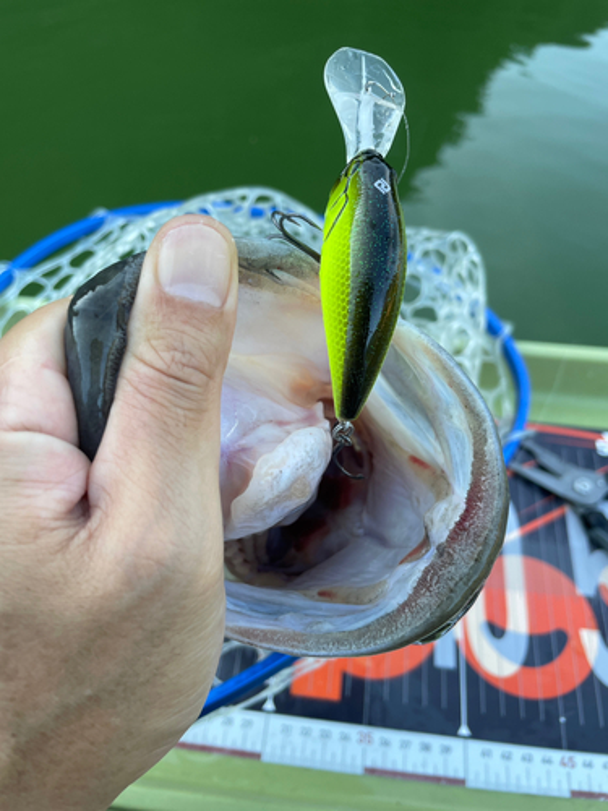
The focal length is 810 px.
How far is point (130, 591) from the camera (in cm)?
17.8
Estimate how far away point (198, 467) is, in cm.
19.3
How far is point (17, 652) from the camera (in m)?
0.18
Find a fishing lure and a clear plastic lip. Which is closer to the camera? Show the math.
Fishing lure: pixel (360, 232), depth ≈ 16.3 cm
Clear plastic lip: pixel (365, 99), depth ≈ 18.4 cm
Compare the depths: 16.3 < 18.4
Answer: fishing lure
